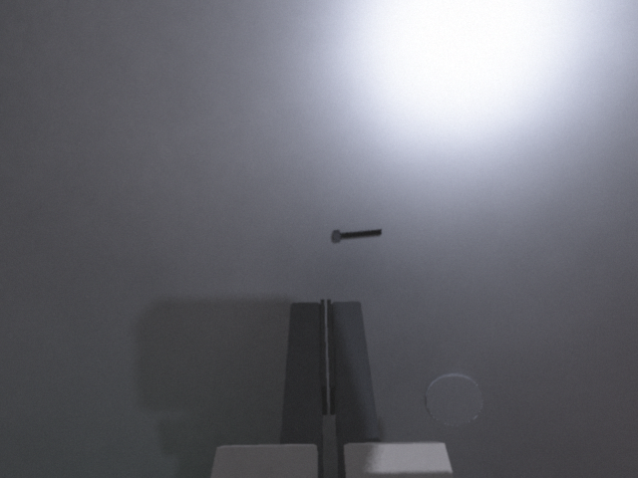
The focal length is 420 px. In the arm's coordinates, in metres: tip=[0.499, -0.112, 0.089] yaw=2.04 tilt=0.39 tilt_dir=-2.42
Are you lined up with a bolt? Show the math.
Bolt: pixel (340, 235)
Going straight down, the gripper lands at: (338, 262)
Error right in the picture ~ 0.001 m
Error up in the picture ~ 0.013 m
Picture right, in the arm's axes = (cos(yaw), sin(yaw)) = (cos(2.04), sin(2.04)) = (-0.452, 0.892)
Picture up, in the arm's axes = (-sin(yaw), cos(yaw)) = (-0.892, -0.452)
Move = error right * picture right + error up * picture up = 0.001 * (-0.452, 0.892) + 0.013 * (-0.892, -0.452) = (-0.012, -0.005) m
Goal = tip + move = (0.499, -0.112) + (-0.012, -0.005) = (0.487, -0.117) m
Length of the move = sqrt((-0.012)**2 + (-0.005)**2) = 0.013 m
Lined up (within 0.02 m)? 0.013 < 0.02, so yes
